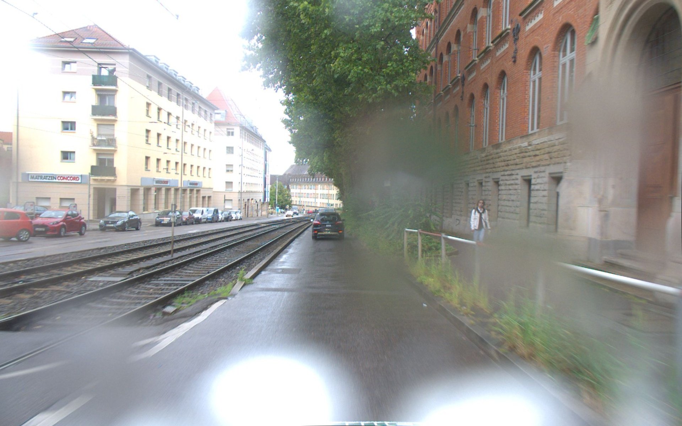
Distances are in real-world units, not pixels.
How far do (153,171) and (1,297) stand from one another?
182 ft

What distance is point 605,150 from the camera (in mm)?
12095

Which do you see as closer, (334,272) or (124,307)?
(124,307)

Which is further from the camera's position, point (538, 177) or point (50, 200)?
point (50, 200)

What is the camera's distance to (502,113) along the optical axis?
24852 millimetres

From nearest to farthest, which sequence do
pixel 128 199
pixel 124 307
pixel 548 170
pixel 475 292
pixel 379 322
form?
pixel 379 322 < pixel 475 292 < pixel 124 307 < pixel 548 170 < pixel 128 199

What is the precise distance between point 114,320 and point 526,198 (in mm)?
15793

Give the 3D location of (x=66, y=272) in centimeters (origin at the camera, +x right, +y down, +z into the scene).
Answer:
(-743, 160, 1524)

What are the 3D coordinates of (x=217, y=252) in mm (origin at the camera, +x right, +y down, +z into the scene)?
(-4841, 1559, 21595)

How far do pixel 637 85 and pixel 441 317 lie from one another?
6868 millimetres

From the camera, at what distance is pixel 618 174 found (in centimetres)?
1193

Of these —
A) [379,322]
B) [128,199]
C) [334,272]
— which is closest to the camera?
[379,322]

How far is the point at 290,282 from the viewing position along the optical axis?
12285 mm

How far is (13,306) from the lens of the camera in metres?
9.87

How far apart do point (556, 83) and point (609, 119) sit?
670 centimetres

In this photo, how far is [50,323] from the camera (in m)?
8.60

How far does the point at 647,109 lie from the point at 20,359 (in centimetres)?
1166

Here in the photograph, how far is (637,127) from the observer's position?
11.9 metres

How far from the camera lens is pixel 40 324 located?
8.57 meters

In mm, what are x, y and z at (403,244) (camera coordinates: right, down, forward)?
(1762, 1035, 17719)

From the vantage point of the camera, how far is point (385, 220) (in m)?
20.8

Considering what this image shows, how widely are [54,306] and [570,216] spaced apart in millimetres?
10465

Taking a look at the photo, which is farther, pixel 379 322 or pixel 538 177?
pixel 538 177
